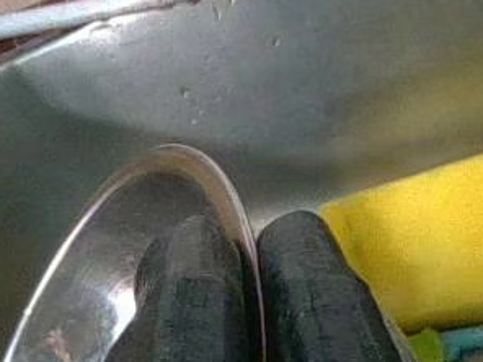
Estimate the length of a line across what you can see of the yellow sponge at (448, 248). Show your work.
Physical size ≈ 6.3 cm
Opposite edges: (425, 172), (472, 324)
Size in pixels = √((472 - 425)² + (324 - 172)²) = 159 px
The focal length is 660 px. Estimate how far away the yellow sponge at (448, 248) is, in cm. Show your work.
Depth = focal length × physical size / size in pixels = 660 × 6.3 / 159 = 26.2 cm
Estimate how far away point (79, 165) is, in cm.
33.0
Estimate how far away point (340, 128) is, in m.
0.275
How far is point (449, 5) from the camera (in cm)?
22.0
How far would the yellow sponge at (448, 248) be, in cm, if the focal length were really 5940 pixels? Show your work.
Depth = focal length × physical size / size in pixels = 5940 × 6.3 / 159 = 235.4 cm
